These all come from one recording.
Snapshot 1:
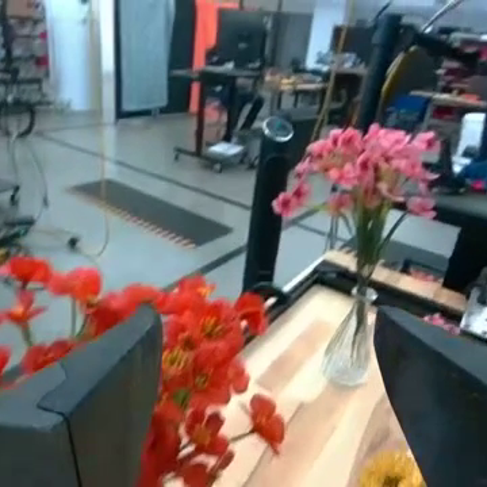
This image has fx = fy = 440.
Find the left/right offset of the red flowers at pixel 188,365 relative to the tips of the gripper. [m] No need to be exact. 0.03 to the left
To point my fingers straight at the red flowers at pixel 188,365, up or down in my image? down
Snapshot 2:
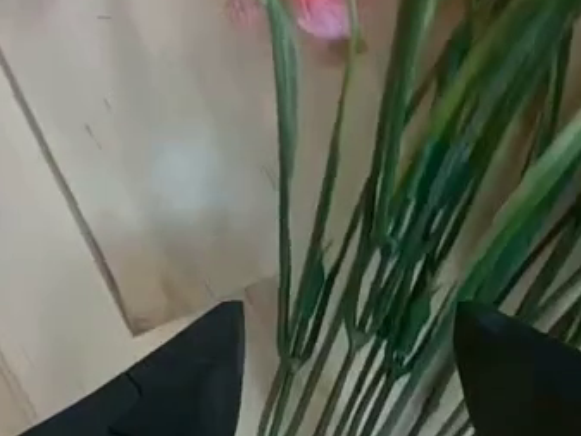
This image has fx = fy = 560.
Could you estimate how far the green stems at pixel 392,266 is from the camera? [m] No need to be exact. 0.15
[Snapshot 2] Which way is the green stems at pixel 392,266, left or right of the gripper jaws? right
